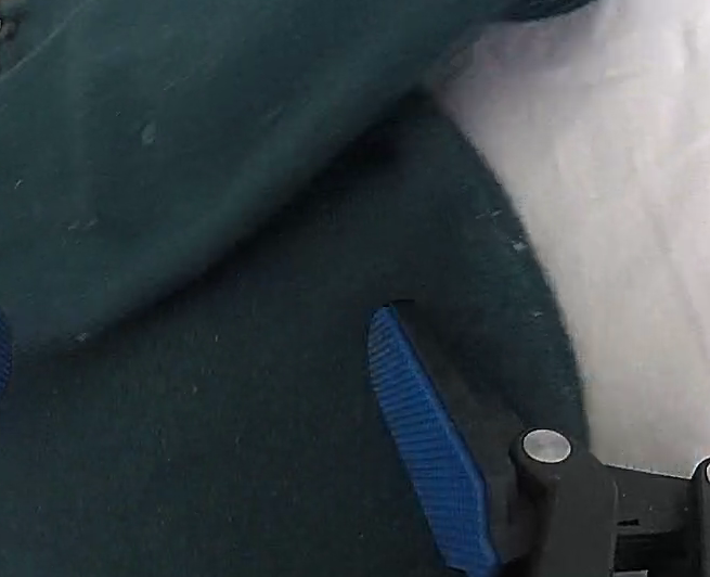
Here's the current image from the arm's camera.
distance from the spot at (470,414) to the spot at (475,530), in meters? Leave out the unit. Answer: 0.021
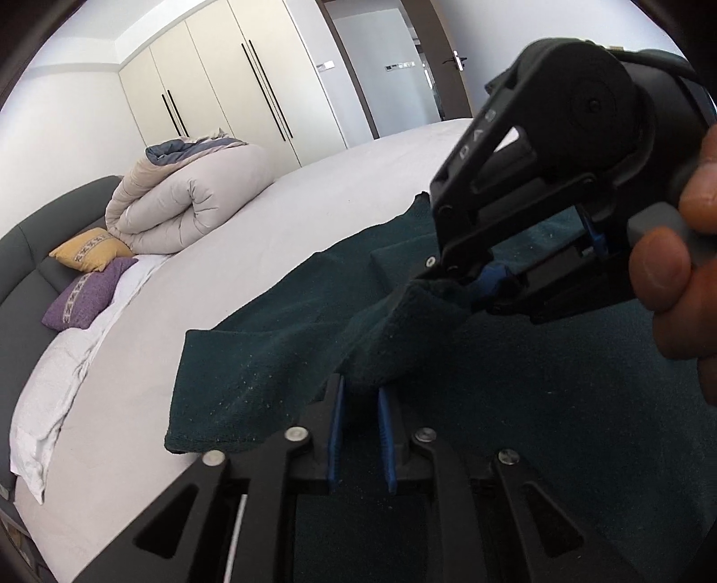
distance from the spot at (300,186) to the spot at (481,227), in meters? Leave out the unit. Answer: 0.877
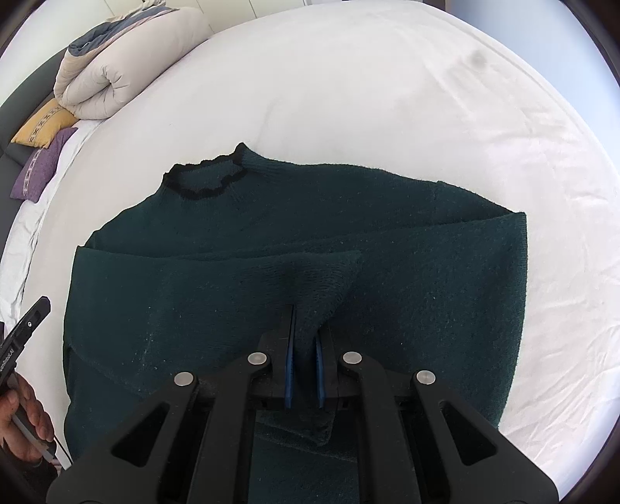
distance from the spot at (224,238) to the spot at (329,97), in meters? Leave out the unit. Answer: 0.245
